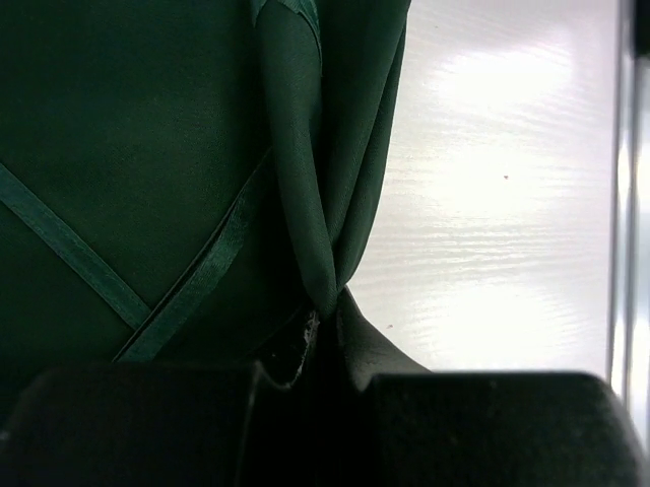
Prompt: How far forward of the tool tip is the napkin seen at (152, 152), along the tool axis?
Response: I'd say 2.5 cm.

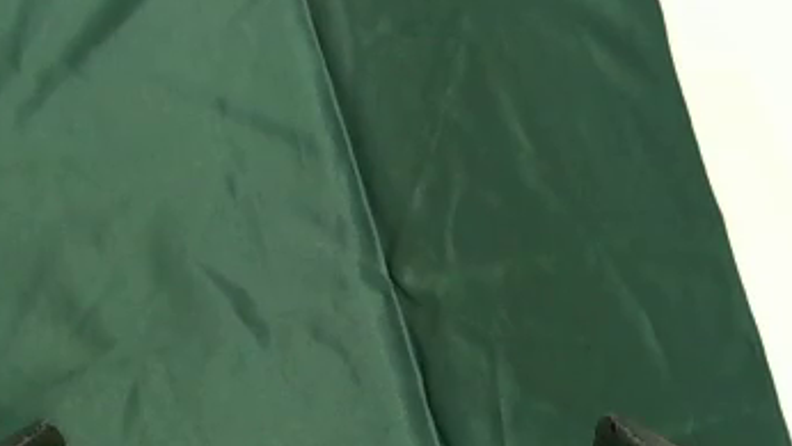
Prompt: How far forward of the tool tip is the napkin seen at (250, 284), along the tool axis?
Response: I'd say 19.4 cm.

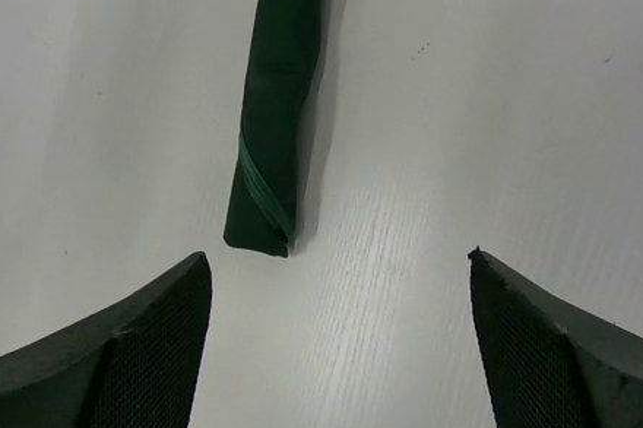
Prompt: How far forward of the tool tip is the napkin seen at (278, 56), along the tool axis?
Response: I'd say 21.4 cm.

